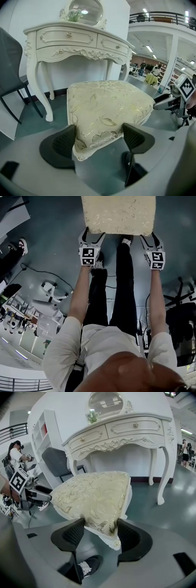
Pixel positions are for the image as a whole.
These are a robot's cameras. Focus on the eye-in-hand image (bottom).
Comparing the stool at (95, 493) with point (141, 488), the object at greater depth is point (141, 488).
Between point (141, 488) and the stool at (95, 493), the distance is 0.843 metres.
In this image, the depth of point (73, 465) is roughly 0.607 metres.
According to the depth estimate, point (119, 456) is 0.731 metres from the camera.
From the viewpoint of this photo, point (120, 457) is 0.736 metres away.
